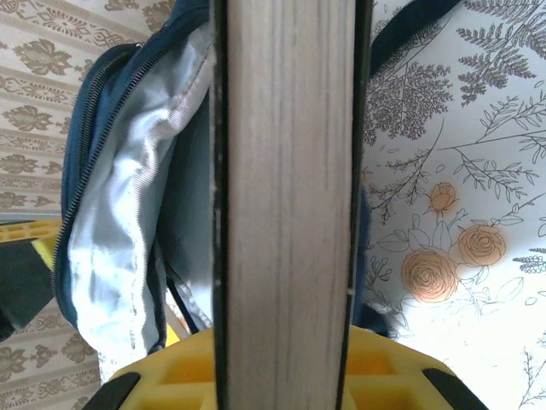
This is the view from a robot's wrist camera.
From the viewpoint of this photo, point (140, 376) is 6 centimeters away.
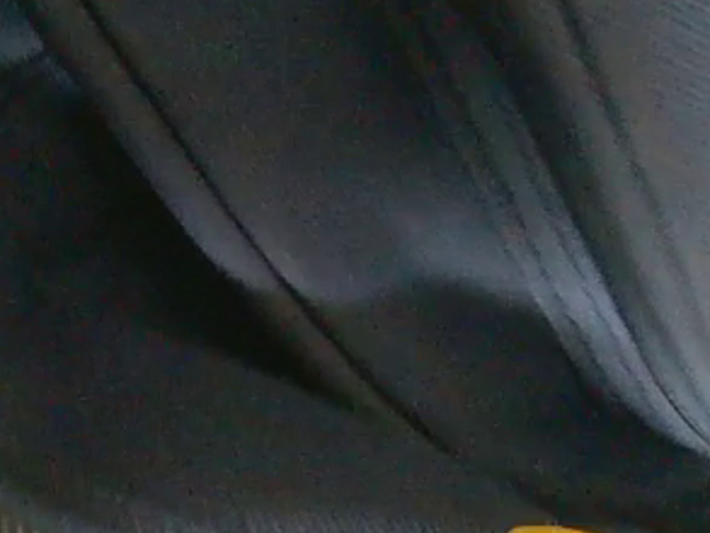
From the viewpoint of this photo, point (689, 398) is 13 centimeters away.
